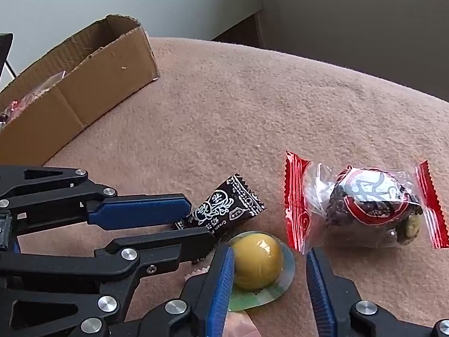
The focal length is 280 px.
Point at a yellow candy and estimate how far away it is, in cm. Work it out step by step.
Position in the image: (258, 253)
Edge pixels: (256, 233), (260, 289)
Apparent span = √((260 - 256)² + (289 - 233)²) = 56 px
True span ≈ 2.7 cm
Distance = focal length · true span / apparent span = 280 · 2.7 / 56 = 13.5 cm
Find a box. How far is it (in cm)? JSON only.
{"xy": [108, 61], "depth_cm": 21.6}
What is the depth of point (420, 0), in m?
0.431
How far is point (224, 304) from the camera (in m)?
0.093
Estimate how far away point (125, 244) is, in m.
0.110
